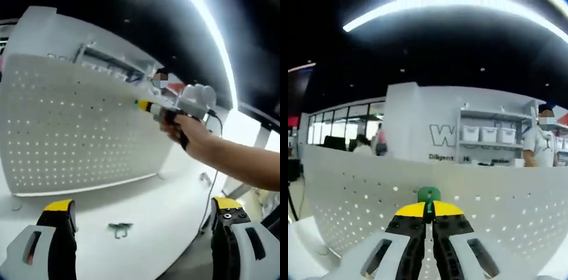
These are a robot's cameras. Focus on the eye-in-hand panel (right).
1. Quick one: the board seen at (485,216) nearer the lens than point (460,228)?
no
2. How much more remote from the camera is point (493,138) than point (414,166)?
around 1.732 m
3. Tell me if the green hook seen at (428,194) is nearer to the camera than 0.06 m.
no
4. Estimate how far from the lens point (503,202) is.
around 0.119 m
